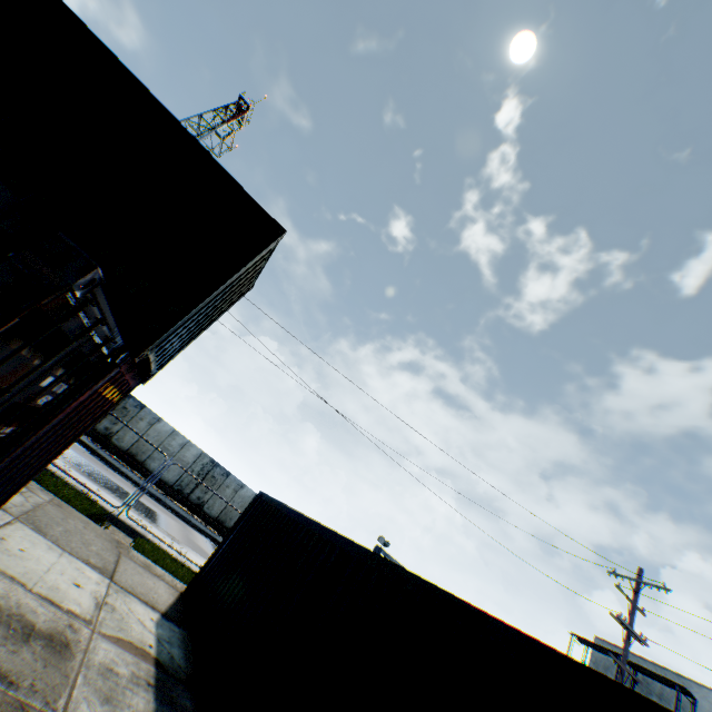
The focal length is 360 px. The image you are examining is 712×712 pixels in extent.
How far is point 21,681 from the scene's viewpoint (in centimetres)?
359

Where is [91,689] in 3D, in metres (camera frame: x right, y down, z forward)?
(-3.07, 3.87, 4.14)

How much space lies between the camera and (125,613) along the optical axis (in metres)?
6.20

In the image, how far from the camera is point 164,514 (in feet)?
60.0

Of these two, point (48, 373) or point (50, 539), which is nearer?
point (48, 373)

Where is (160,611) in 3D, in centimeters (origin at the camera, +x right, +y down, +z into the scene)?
(-399, 522, 727)

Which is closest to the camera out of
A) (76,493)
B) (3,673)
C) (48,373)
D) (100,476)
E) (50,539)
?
(48,373)

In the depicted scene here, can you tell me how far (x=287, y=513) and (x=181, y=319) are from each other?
17.5 ft

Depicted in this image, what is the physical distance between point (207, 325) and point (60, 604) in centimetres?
486

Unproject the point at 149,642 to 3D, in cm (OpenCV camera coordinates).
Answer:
(-343, 476, 592)

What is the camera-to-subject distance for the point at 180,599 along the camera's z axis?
8.66m

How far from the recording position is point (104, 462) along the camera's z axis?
19594 mm

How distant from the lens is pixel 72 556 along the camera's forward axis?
672cm

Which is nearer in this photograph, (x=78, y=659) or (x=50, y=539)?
(x=78, y=659)

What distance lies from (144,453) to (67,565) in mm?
19150

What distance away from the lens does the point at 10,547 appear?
5543mm

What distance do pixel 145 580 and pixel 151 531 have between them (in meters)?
3.91

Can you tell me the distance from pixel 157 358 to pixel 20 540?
3.87 metres

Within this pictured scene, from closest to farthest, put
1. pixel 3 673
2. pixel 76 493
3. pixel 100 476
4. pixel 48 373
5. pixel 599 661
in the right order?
pixel 48 373
pixel 3 673
pixel 76 493
pixel 100 476
pixel 599 661

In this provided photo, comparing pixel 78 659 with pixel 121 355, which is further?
pixel 78 659

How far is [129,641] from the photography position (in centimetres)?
554

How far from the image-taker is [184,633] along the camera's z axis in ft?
23.3

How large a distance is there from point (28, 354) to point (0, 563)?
473cm
